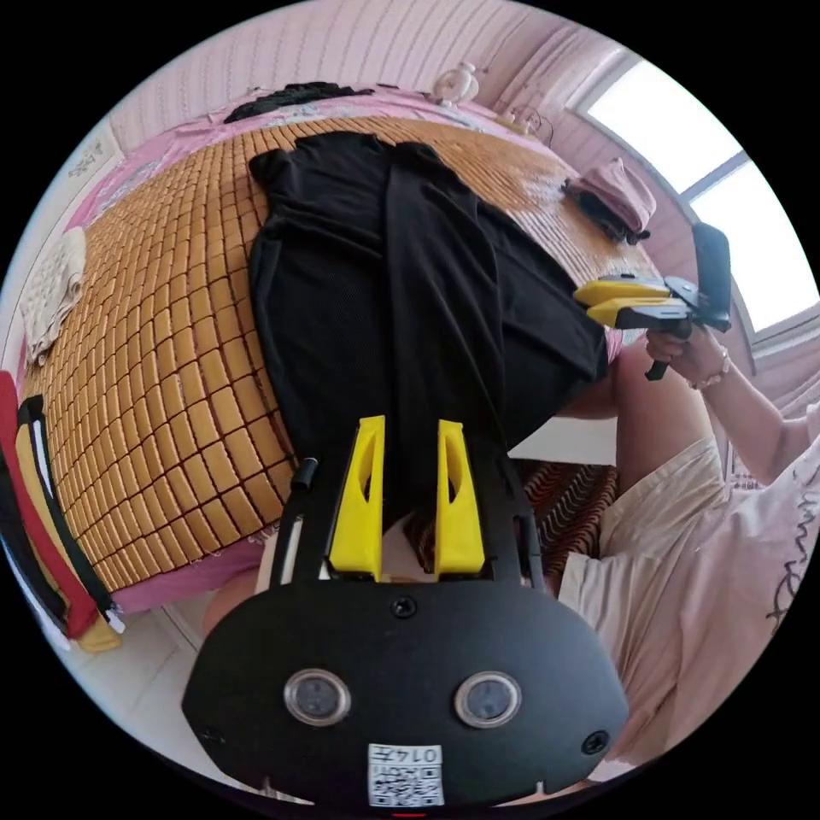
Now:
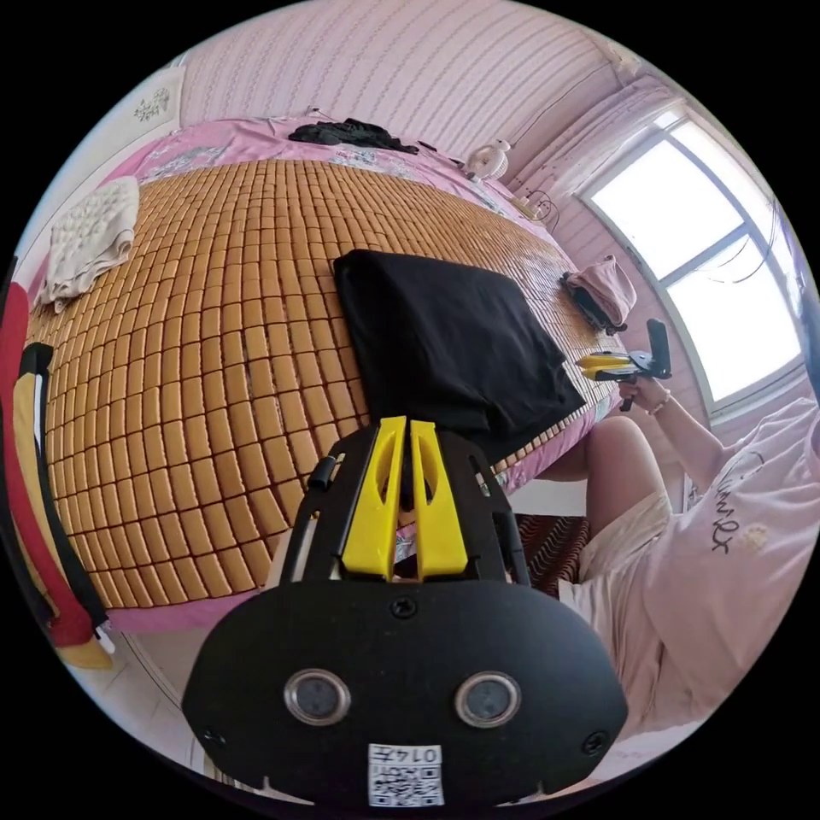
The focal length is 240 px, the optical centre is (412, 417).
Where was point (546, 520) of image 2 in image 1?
[566, 469]
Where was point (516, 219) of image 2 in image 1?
[499, 134]
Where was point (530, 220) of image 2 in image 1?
[518, 135]
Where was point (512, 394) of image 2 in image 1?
[485, 310]
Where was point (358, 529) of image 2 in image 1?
moved
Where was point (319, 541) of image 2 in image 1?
on the gripper
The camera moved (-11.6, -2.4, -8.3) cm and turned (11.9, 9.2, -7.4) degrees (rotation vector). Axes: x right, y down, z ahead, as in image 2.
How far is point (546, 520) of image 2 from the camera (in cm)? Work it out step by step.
In image 1: (566, 469)
Lens distortion: too large to triangulate
Estimated depth ≈ 53.9 cm
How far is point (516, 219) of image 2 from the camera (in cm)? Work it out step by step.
In image 1: (499, 134)
Lens distortion: too large to triangulate
Estimated depth ≈ 99.2 cm
